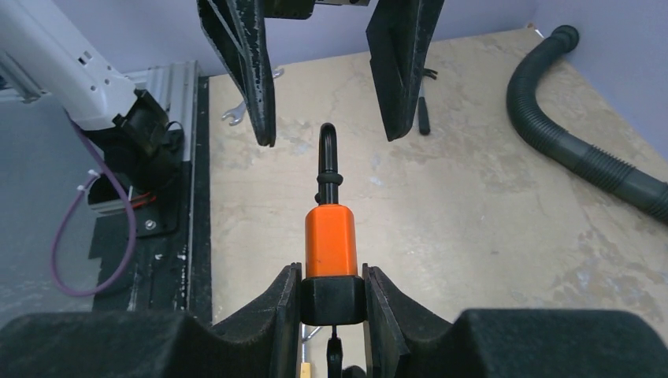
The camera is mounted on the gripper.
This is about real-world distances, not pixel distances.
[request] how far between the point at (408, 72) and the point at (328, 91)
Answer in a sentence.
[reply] I'd say 50.2 cm.
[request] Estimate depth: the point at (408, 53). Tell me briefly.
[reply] Around 15.8 cm.
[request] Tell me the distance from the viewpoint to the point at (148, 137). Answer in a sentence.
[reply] It's 42.8 cm away.
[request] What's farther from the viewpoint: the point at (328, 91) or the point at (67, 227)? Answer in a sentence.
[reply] The point at (328, 91) is further away.
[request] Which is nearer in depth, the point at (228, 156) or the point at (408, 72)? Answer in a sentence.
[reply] It looks like the point at (408, 72) is nearer.
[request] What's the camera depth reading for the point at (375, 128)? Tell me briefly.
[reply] Depth: 58.4 cm.
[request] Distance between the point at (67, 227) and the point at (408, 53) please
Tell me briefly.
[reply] About 54.2 cm, straight-line.
